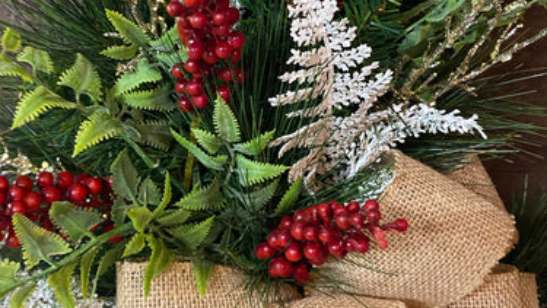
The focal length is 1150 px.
Between point (196, 72) and point (44, 9), which is nearer the lens?

point (196, 72)

Tell me how far it is between the red berry cluster at (324, 237) and point (44, 9).

262 mm

How far back from the lens is the red berry cluster at (324, 237)?

660 mm

Estimate depth: point (155, 142).

722 mm

